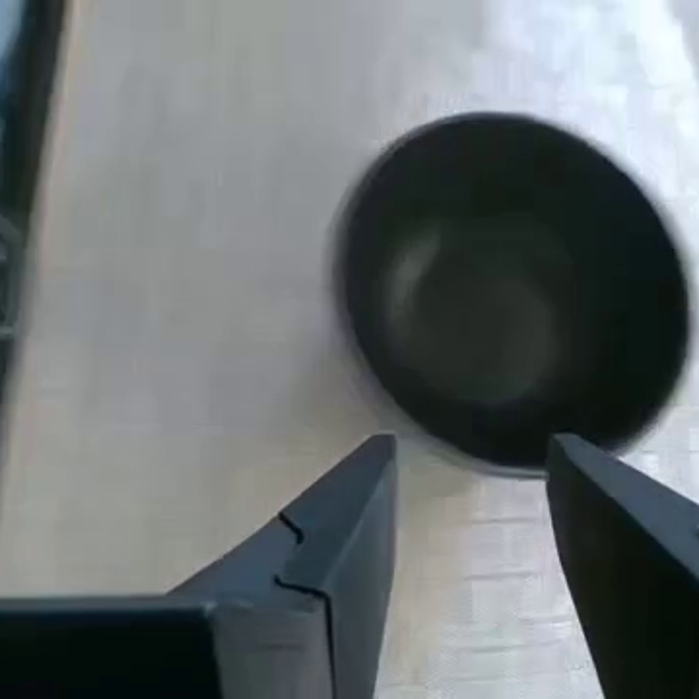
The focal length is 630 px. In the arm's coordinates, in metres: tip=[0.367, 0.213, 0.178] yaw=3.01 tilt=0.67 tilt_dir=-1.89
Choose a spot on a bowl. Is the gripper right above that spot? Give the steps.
Bowl: pixel (517, 292)
Going straight down, the gripper lands at: (386, 511)
Offset right in the picture ≈ 0.060 m
Offset up in the picture ≈ 0.103 m
Picture right, in the arm's axes = (cos(yaw), sin(yaw)) = (cos(3.01), sin(3.01)) = (-0.991, 0.131)
Picture up, in the arm's axes = (-sin(yaw), cos(yaw)) = (-0.131, -0.991)
Move = offset right × picture right + offset up × picture up = 0.060 × (-0.991, 0.131) + 0.103 × (-0.131, -0.991) = (-0.073, -0.094) m
Target = tip + move = (0.367, 0.213) + (-0.073, -0.094) = (0.294, 0.119) m
Length of the move = √((-0.073)² + (-0.094)²) = 0.119 m
Lined up (within 0.02 m)? 0.119 ≥ 0.02, so no
